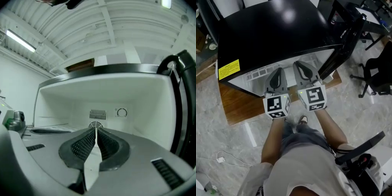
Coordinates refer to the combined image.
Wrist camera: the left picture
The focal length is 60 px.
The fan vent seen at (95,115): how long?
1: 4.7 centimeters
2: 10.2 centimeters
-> 2
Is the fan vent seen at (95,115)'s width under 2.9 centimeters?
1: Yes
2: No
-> 2
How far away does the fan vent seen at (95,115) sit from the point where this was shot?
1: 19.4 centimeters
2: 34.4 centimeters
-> 2
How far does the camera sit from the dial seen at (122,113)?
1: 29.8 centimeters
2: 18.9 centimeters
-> 1
